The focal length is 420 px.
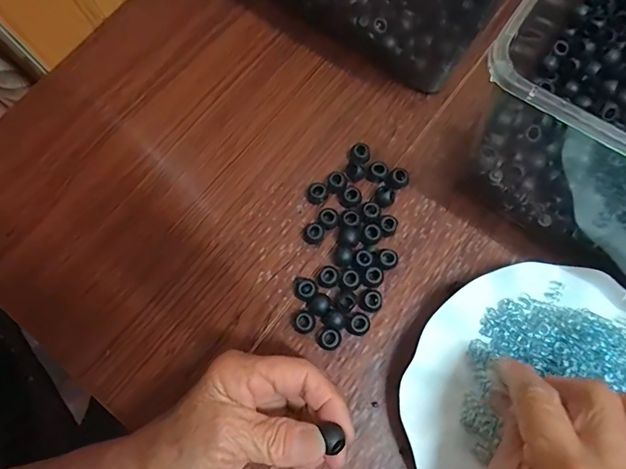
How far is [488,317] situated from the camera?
0.277 meters

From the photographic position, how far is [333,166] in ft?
1.066

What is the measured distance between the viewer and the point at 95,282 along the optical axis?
313mm

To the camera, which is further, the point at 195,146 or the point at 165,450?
the point at 195,146

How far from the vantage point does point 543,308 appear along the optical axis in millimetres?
274

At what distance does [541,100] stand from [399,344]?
17.7 centimetres

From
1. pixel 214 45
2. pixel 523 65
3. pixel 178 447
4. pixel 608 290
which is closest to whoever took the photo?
pixel 178 447

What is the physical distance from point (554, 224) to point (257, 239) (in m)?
0.208

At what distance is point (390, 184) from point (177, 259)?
168mm

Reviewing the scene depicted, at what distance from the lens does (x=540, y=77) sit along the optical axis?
32.6 centimetres

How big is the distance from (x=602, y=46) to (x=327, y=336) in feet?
0.971

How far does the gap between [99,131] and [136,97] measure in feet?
0.135

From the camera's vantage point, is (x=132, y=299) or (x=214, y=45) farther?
(x=214, y=45)

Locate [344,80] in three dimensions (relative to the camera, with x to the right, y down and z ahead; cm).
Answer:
(2.6, -12.7, 34.2)

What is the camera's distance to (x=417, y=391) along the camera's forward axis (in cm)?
26.4

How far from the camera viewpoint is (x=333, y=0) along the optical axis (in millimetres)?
314

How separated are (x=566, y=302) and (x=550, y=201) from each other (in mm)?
69

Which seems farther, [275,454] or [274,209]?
[274,209]

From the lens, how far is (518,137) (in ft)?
0.926

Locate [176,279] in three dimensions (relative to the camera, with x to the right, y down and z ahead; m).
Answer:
(-0.100, 0.033, 0.306)

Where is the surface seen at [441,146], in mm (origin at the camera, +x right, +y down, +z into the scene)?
(101, -69, 329)

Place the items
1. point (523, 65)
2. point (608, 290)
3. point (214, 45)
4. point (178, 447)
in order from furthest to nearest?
1. point (214, 45)
2. point (523, 65)
3. point (608, 290)
4. point (178, 447)

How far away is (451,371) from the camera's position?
0.275 m
